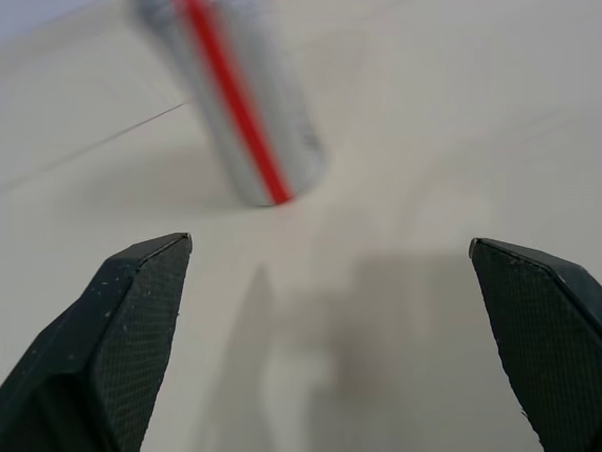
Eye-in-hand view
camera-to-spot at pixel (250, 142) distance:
17.6 cm
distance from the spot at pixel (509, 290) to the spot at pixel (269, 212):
13.6 cm
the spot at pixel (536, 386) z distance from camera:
7.4 cm
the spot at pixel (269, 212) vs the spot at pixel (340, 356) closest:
The spot at pixel (340, 356)
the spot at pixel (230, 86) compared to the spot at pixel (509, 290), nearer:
The spot at pixel (509, 290)
